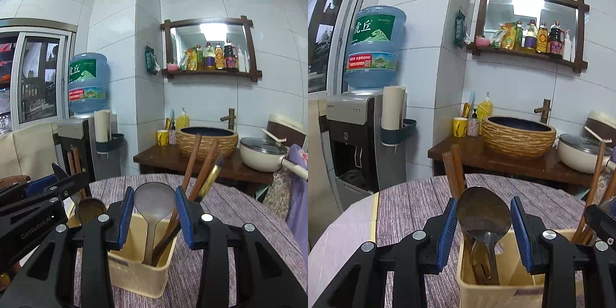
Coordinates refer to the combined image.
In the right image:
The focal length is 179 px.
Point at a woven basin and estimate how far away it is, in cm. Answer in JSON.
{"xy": [518, 134], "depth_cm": 71.8}
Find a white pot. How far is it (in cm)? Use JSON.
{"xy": [579, 152], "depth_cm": 67.4}
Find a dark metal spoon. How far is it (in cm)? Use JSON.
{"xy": [483, 219], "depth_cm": 11.2}
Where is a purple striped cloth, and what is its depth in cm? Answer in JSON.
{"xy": [413, 204], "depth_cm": 40.9}
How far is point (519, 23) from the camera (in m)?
0.837
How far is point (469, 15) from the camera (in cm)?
87.5
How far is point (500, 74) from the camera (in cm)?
104.1
